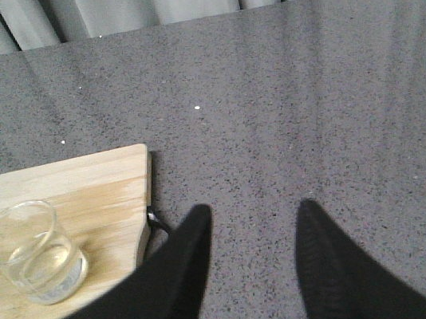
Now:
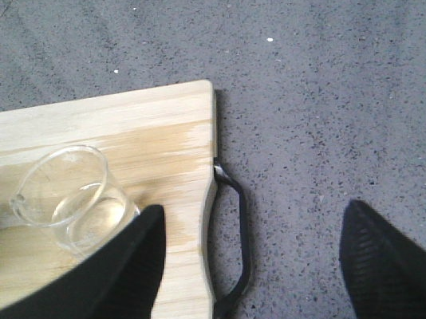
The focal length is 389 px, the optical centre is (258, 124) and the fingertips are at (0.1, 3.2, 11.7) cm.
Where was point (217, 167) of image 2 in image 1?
[150, 214]
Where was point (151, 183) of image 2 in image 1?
[92, 232]
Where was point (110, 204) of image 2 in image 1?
[57, 250]
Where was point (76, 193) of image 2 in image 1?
[29, 241]
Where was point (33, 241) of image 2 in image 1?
out of view
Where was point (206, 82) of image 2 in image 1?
[142, 145]
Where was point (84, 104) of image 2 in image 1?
[34, 171]
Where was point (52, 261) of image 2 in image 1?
[5, 304]
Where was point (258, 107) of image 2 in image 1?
[187, 162]
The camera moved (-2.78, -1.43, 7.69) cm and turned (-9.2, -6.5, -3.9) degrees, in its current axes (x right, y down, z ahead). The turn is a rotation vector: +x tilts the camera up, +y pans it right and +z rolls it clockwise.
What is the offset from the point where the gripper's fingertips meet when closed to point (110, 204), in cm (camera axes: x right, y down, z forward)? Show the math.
Same point in image 1: (57, 250)
Lens distortion: small
With the camera's turn undone = (57, 250) rotated by (9.2, 6.5, 3.9) degrees = (110, 168)
Parallax in y = 168 - 204 = -36 px
Pixels from centre = 168 - 124 = 44 px
Depth = (focal length * move down - pixels from centre * move ahead) / parallax = (389 * (-1.43) - 44 * 7.69) / (-36) = (-556.27 - 338.36) / (-36) = -894.63 / (-36) = 24.9 cm
Right of the camera = (x - centre x) * depth / focal length = (110 - 258) * 24.9 / 389 = -9.5 cm
Down from the camera = (y - centre y) * depth / focal length = (204 - 124) * 24.9 / 389 = 5.1 cm
From the fingertips = (right, down, depth) - fingertips = (-9.5, 5.1, 24.9) - (0.1, 3.2, 11.7) = (-9.6, 1.9, 13.2) cm
Between the fingers? no
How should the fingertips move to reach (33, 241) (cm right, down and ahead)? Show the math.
Same point in image 1: out of view, so can't triangulate
Depth: about 25.0 cm
Right of the camera: about -14.2 cm
Down from the camera: about 7.4 cm
From the fingertips = (right, down, depth) - fingertips = (-14.2, 7.4, 25.0) - (0.1, 3.2, 11.7) = (-14.3, 4.2, 13.3) cm
Between the fingers? no
